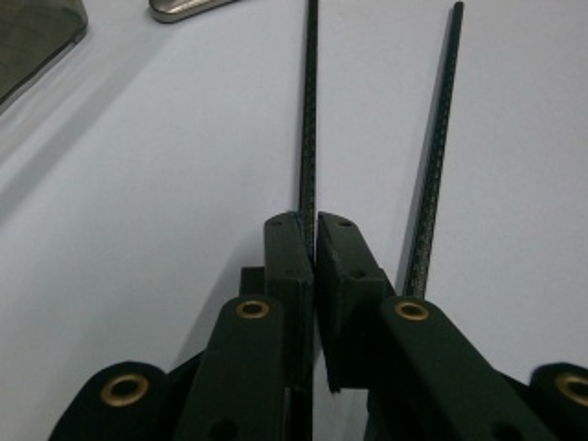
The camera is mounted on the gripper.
Now determine: the surface at (201, 217) or the thin black chopstick near (307, 111), which is farther from the camera?
A: the surface at (201, 217)
B: the thin black chopstick near (307, 111)
B
Can you tell how far the surface at (309, 313) is from the camera?
A: 3.6 centimetres
B: 1.7 centimetres
C: 7.9 centimetres
D: 17.1 centimetres
C
Guess how far the surface at (15, 260) is from the lens.
A: 77.1 centimetres
B: 10.8 centimetres
C: 40.0 centimetres
D: 20.8 centimetres
B
Between the surface at (15, 418) and the surface at (337, 206), which is nearer the lens?
A: the surface at (337, 206)
B: the surface at (15, 418)
B
Check whether the distance from the camera to the surface at (305, 414) exceeds 10 centimetres.
A: No
B: Yes
A
depth of the surface at (188, 250)
A: 11.5 centimetres
B: 6.4 centimetres
A
